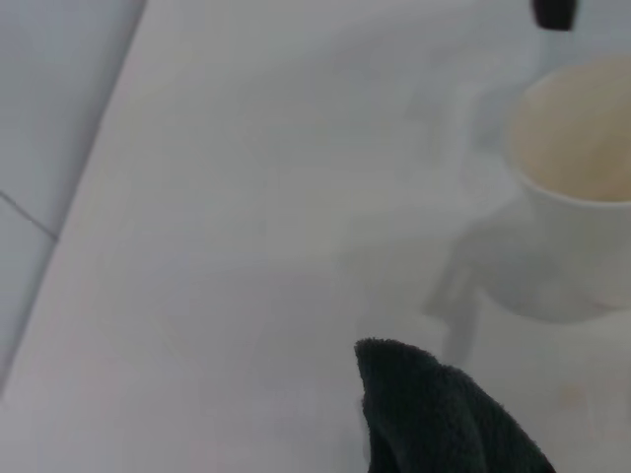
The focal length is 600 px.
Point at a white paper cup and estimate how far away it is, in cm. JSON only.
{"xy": [570, 123], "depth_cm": 23.4}
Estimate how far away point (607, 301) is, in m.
0.25
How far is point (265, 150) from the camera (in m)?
0.39
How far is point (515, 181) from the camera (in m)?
0.30
